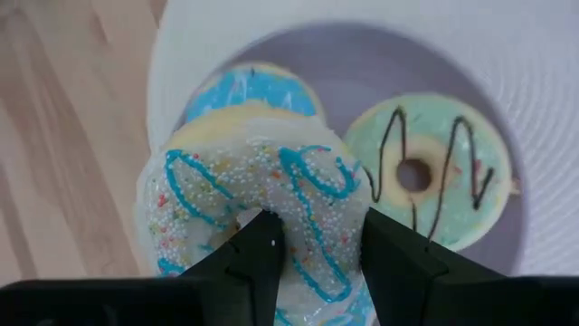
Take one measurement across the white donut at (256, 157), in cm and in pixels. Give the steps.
Real size ≈ 7.0 cm
Edge pixels: (151, 159), (359, 246)
Size in the image = sqrt((359 - 151)^2 + (246 - 159)^2) = 225 px
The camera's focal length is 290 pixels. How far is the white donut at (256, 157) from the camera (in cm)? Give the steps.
Depth = focal length * real size / size in the image = 290 * 7.0 / 225 = 9.0 cm
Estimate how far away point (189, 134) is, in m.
0.089
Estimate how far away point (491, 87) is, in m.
0.166
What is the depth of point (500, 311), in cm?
4.2
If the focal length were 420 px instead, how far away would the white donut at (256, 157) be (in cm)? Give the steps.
Depth = focal length * real size / size in the image = 420 * 7.0 / 225 = 13.1 cm
